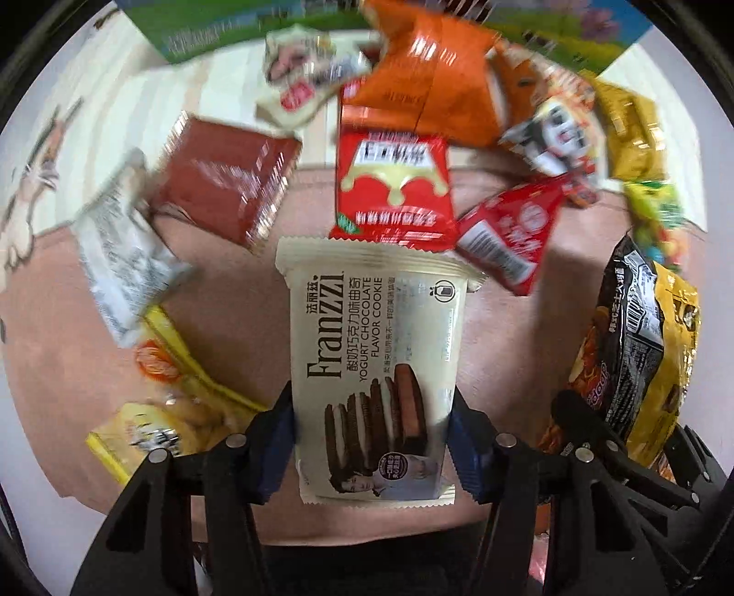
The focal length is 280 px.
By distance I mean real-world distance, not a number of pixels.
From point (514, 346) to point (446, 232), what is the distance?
97 mm

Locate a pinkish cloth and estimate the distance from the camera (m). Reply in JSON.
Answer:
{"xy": [514, 348], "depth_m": 0.183}

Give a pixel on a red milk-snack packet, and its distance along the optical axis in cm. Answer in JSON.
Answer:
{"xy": [394, 188], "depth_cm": 15.3}

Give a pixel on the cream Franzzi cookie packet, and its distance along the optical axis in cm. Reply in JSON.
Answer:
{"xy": [376, 357], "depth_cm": 9.7}

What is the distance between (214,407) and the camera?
0.160 m

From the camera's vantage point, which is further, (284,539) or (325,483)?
(284,539)

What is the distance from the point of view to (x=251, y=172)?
151mm

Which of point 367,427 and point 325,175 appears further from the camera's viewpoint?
point 325,175

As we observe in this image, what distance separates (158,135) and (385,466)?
0.913 feet

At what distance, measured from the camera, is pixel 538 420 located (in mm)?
187

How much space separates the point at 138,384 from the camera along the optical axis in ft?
0.516

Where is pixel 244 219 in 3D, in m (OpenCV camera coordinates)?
(-0.077, -0.055, 0.154)

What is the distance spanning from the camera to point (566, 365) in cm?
18.4

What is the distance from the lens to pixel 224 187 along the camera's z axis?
149 millimetres

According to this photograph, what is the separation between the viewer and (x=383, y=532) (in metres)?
0.184

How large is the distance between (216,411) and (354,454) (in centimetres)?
11.8

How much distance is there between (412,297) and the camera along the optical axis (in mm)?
95

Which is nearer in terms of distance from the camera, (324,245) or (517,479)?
(517,479)

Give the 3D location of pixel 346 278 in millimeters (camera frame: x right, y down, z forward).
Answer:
(-8, -11, 95)

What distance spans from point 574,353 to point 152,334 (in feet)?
1.057
